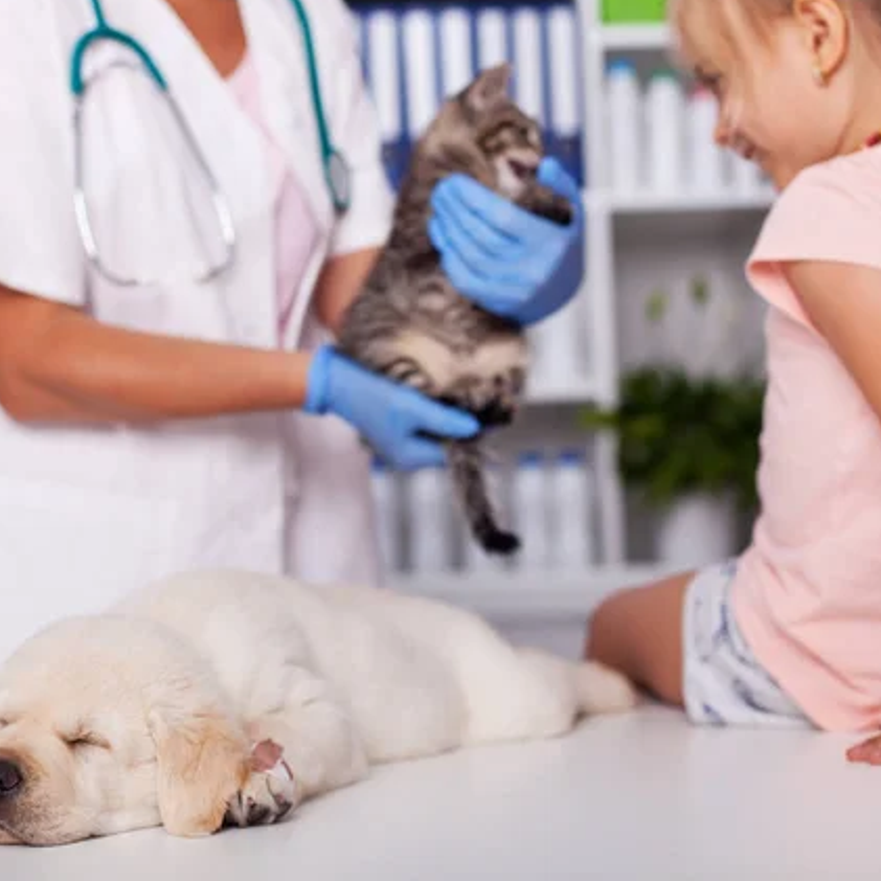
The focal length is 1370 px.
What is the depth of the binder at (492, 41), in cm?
245.9
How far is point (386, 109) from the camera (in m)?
2.45
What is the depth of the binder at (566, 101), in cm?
246.3
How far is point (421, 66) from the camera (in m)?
2.45
